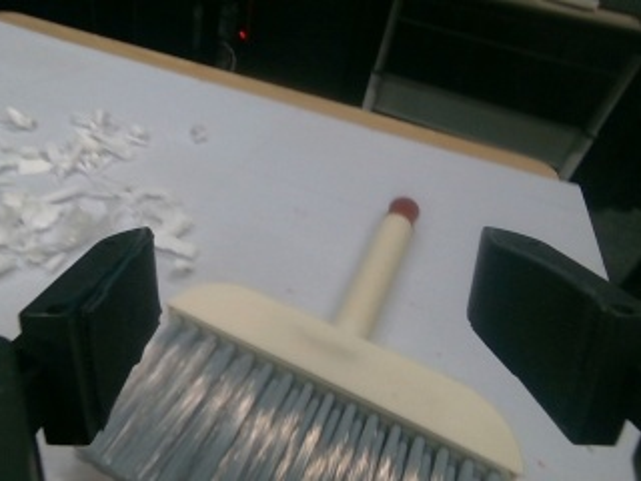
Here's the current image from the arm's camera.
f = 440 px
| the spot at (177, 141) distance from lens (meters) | 0.362 |
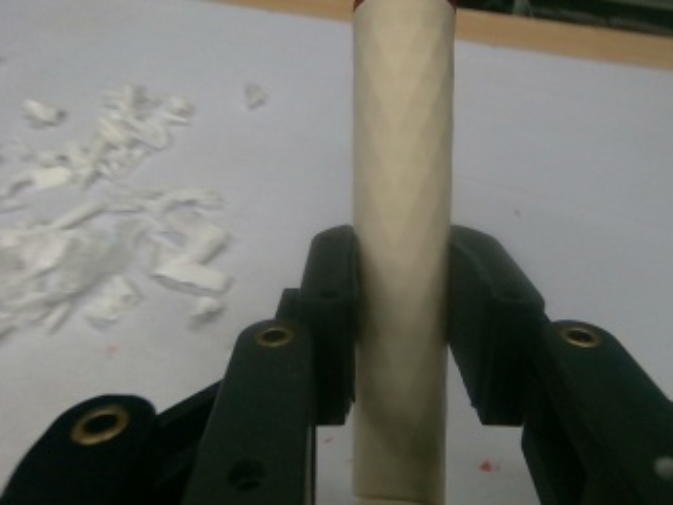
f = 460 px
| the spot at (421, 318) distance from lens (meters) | 0.090 |
